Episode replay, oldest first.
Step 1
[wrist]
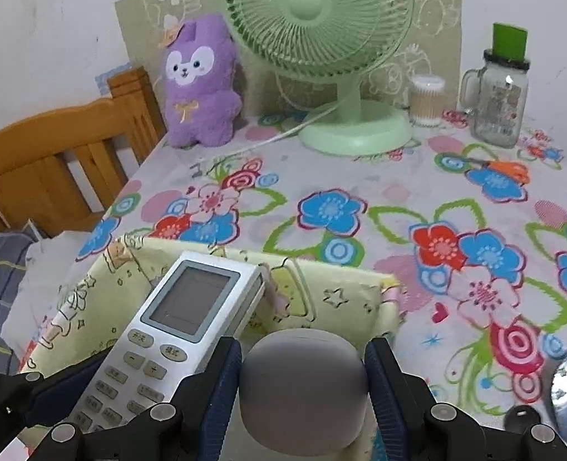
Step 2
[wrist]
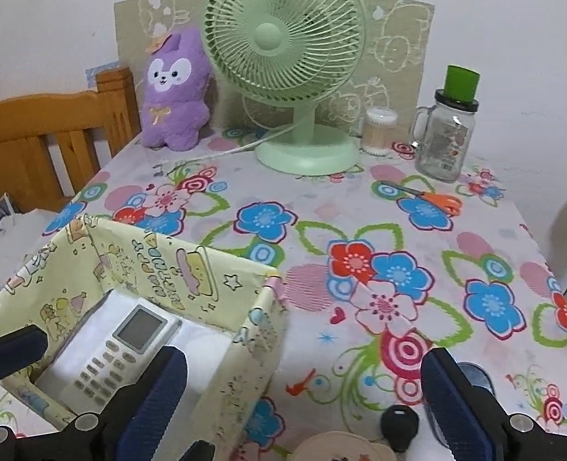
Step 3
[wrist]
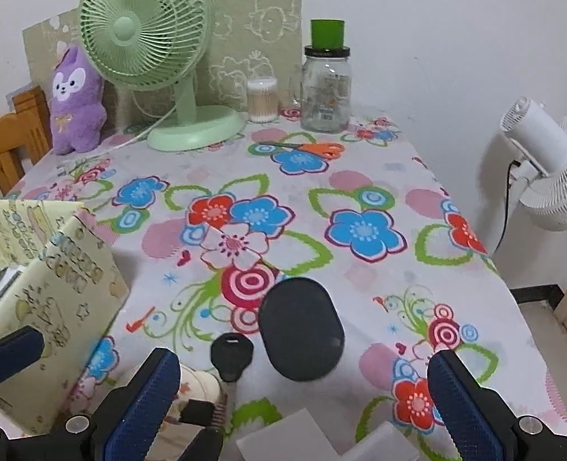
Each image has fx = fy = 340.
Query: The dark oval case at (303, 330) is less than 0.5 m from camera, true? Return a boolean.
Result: true
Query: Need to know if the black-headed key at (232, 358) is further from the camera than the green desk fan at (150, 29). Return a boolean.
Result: false
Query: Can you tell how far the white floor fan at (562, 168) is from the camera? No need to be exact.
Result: 0.50 m
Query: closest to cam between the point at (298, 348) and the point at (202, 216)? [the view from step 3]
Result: the point at (298, 348)
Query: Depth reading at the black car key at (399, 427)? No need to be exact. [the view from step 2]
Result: 0.22 m
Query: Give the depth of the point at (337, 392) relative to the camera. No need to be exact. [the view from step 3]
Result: 0.20 m
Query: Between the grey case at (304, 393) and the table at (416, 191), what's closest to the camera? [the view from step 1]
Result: the grey case
